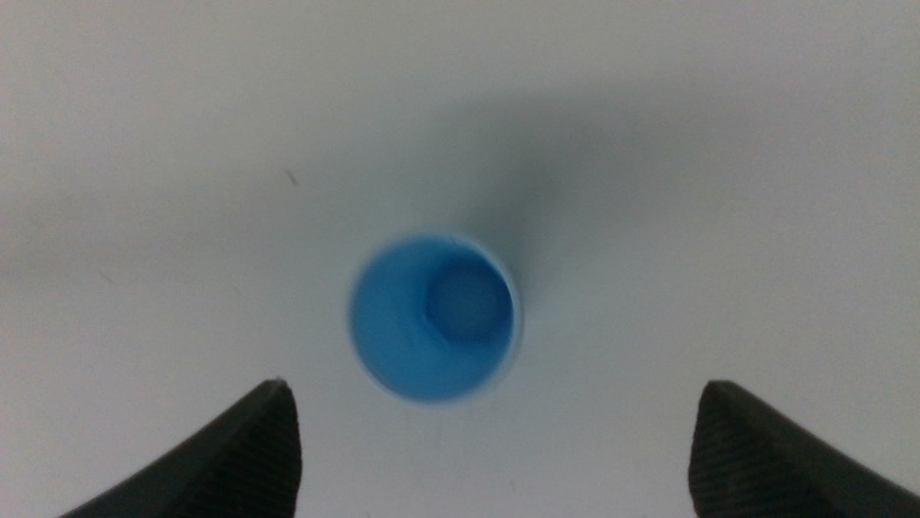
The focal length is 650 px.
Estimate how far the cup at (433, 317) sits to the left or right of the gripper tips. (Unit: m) left by 0.019 m
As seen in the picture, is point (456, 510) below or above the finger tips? below
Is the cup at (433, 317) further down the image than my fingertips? no
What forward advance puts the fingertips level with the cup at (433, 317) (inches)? 7.4 in
